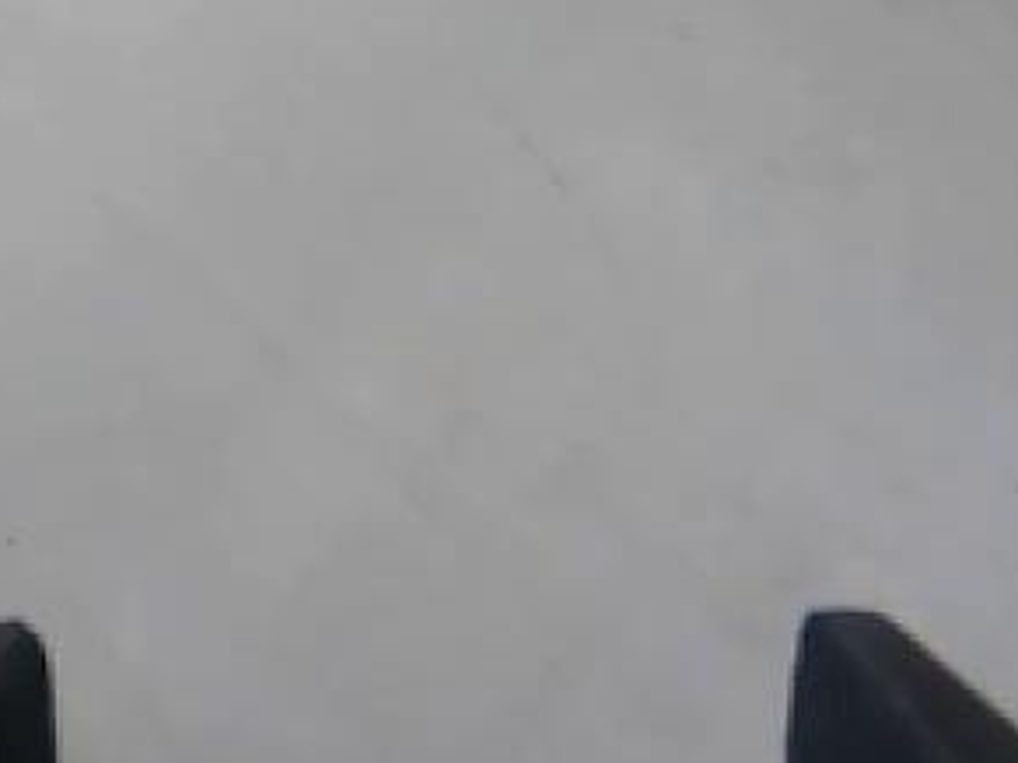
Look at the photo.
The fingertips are 6.5 in off the work surface.
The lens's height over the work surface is 11.4 in.
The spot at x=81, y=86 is 0.0 in above the work surface.
